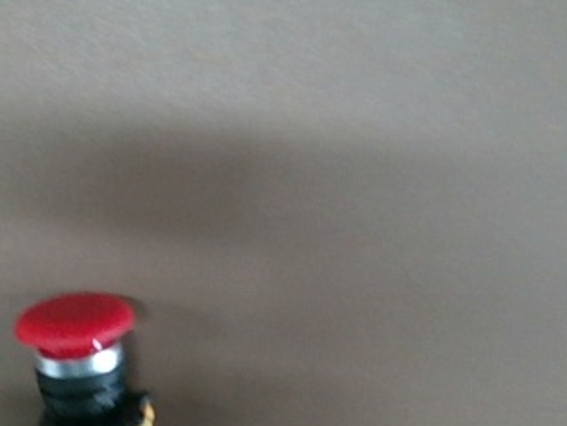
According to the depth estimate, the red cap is 23.6cm from the camera.
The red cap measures 3.7cm across.
